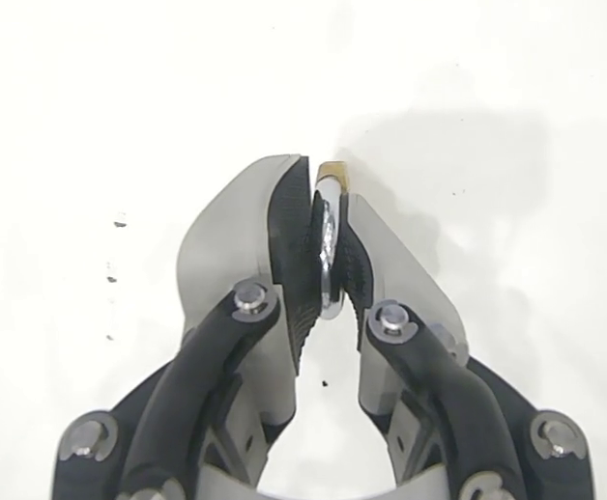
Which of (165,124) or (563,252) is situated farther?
(165,124)

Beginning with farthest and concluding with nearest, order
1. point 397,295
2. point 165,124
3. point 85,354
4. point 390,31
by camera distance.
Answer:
point 85,354, point 165,124, point 390,31, point 397,295

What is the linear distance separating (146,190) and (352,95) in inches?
3.51

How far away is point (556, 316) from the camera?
6.38 inches

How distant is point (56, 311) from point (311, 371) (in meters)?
0.114

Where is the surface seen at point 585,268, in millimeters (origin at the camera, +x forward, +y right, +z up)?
(156, 99, -7)

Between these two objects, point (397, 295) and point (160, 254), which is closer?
point (397, 295)

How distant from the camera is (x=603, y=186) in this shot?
149 millimetres

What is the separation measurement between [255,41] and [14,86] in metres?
0.105

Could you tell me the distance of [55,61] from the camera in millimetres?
183

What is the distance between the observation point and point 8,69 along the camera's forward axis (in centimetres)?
18.8

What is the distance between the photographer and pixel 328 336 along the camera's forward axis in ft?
0.598

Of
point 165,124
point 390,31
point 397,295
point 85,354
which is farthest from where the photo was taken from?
point 85,354

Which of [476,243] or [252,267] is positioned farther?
[476,243]

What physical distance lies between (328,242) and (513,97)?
0.089 metres

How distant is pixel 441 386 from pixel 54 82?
0.185 meters

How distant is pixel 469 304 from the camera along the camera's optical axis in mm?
168

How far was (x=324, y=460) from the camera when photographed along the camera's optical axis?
19.5 centimetres

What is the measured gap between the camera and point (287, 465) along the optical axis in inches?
7.82

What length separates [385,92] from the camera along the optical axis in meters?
0.158

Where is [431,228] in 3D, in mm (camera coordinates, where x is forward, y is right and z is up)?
(165, 46, 8)

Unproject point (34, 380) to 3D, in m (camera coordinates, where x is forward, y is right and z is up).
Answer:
(0.218, -0.121, -0.059)

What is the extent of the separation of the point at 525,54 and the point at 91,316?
198 mm
